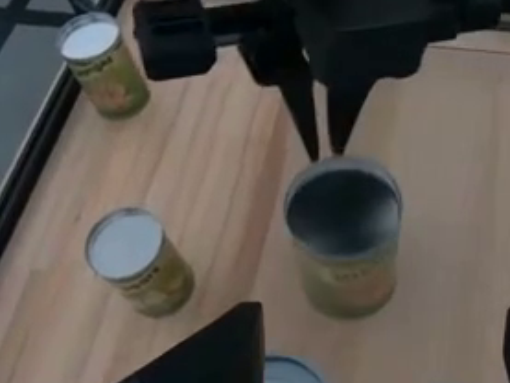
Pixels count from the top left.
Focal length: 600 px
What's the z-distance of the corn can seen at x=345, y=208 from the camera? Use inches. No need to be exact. 13
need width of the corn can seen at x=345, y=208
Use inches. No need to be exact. 2
